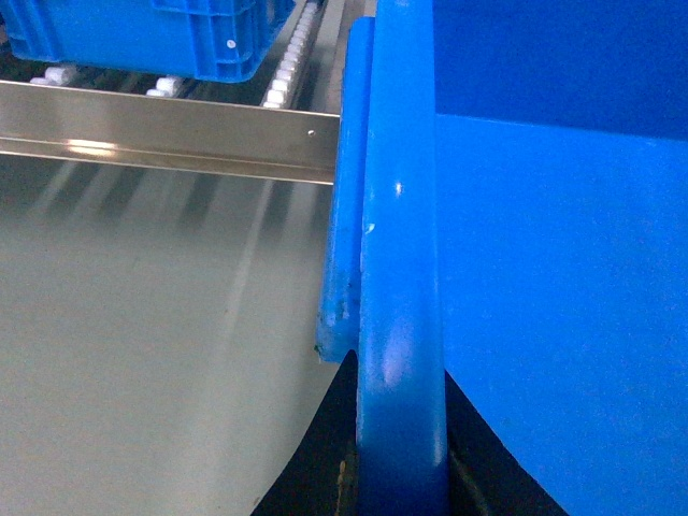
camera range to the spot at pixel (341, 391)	8.1 centimetres.
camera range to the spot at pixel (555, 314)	25.5 centimetres.
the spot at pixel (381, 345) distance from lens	7.3 centimetres.
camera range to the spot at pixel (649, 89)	28.3 centimetres.
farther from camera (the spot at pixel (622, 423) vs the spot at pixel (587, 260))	The spot at pixel (587, 260).
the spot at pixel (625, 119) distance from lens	30.0 centimetres.
